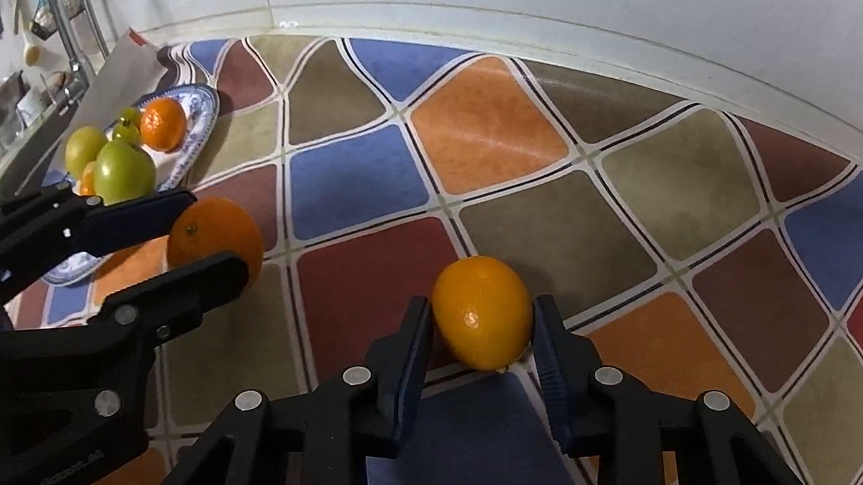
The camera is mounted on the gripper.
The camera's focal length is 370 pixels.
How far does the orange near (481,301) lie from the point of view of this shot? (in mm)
106 millimetres.
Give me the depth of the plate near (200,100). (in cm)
23.3 centimetres.
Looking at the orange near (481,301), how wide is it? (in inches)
1.2 inches.
